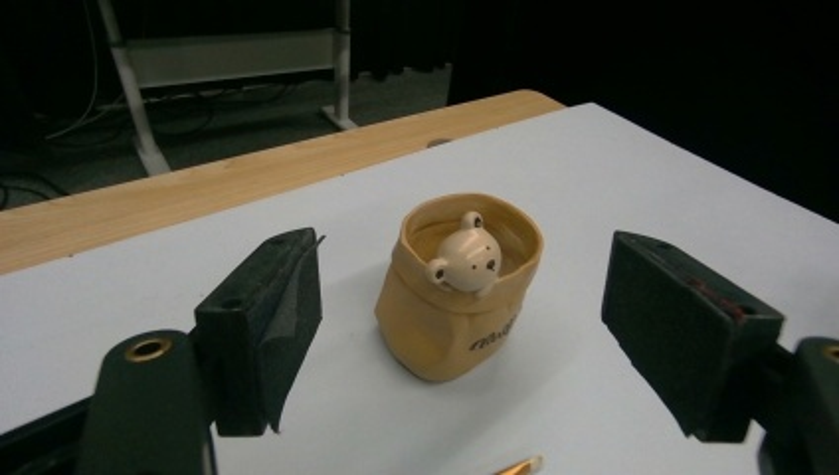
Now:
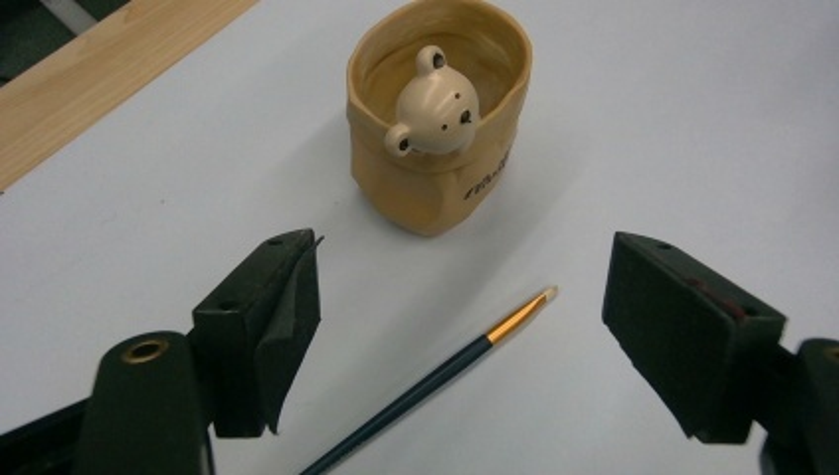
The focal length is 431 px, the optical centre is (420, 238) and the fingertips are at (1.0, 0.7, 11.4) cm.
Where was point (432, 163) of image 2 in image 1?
[454, 301]
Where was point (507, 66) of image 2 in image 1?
[521, 253]
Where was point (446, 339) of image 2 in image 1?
out of view
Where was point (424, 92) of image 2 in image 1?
[464, 239]
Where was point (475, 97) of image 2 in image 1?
[500, 253]
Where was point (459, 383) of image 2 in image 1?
out of view
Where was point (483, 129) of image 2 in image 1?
[499, 285]
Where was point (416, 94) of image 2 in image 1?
[457, 240]
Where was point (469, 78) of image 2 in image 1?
[497, 243]
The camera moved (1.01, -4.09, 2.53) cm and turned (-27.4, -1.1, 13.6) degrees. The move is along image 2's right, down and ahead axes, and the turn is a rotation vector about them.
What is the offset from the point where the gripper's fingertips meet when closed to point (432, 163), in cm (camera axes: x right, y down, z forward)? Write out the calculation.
Match in image 1: (454, 301)
Lens distortion: small
Without the rotation = (454, 301) rotated by (27.4, 1.1, -13.6) degrees = (453, 79)
Disparity in y = 79 - 163 = -84 px
Pixels from centre = 79 - 238 = -159 px
Depth = (focal length · move down - pixels from centre · move ahead) / disparity = (431 · (-4.09) - (-159) · 2.53) / (-84) = (-1762.79 - (-402.27)) / (-84) = -1360.52 / (-84) = 16.2 cm
Right of the camera = (x - centre x) · depth / focal length = (432 - 420) · 16.2 / 431 = 0.5 cm
Down from the camera = (y - centre y) · depth / focal length = (163 - 238) · 16.2 / 431 = -2.8 cm
Offset = (right, down, depth) - fingertips = (0.5, -2.8, 16.2) - (1.0, 0.7, 11.4) = (-0.5, -3.5, 4.8) cm
Between the fingers? no
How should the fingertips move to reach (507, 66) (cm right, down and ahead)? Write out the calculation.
Match in image 1: (521, 253)
Lens distortion: small
Without the rotation = (521, 253) rotated by (27.4, 1.1, -13.6) degrees = (517, 5)
Disparity in y = 5 - 66 = -61 px
Pixels from centre = 5 - 238 = -233 px
Depth = (focal length · move down - pixels from centre · move ahead) / disparity = (431 · (-4.09) - (-233) · 2.53) / (-61) = (-1762.79 - (-589.49)) / (-61) = -1173.3 / (-61) = 19.2 cm
Right of the camera = (x - centre x) · depth / focal length = (507 - 420) · 19.2 / 431 = 3.9 cm
Down from the camera = (y - centre y) · depth / focal length = (66 - 238) · 19.2 / 431 = -7.7 cm
Offset = (right, down, depth) - fingertips = (3.9, -7.7, 19.2) - (1.0, 0.7, 11.4) = (2.9, -8.4, 7.8) cm
Between the fingers? no
